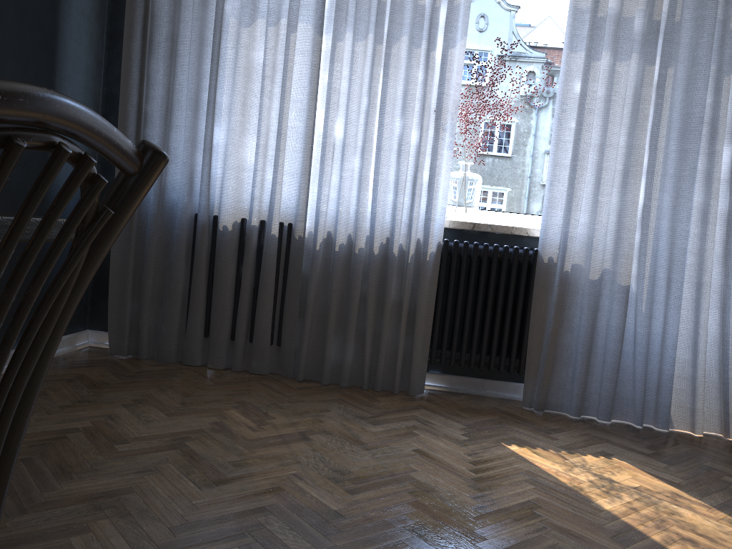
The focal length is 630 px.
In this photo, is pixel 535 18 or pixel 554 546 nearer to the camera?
pixel 554 546

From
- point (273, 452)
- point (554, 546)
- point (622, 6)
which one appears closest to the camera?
point (554, 546)

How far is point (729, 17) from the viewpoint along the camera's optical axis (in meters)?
2.67

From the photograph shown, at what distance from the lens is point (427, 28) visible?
112 inches

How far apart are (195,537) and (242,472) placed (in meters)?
0.40

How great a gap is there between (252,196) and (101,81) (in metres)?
1.03

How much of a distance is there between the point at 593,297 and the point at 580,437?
64 centimetres

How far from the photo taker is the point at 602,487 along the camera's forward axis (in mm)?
2053

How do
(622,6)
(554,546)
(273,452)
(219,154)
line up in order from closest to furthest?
(554,546), (273,452), (622,6), (219,154)

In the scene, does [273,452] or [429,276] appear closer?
[273,452]

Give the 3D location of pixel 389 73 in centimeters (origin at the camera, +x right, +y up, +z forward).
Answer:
(10, 95, 285)

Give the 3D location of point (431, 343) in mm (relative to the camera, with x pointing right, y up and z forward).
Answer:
(324, -292, 3144)

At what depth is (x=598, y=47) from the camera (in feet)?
9.01

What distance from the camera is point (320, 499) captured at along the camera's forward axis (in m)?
1.75

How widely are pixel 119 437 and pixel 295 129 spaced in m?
1.61

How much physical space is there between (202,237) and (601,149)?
1874 mm

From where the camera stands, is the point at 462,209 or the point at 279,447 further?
the point at 462,209

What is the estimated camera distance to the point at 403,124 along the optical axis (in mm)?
2868

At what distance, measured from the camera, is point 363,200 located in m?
2.90

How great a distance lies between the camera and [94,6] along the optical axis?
121 inches

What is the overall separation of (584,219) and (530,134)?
0.61 metres

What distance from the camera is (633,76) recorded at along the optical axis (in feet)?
9.14

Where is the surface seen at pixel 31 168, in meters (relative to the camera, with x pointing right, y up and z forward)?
(-1.45, 0.50, 2.74)
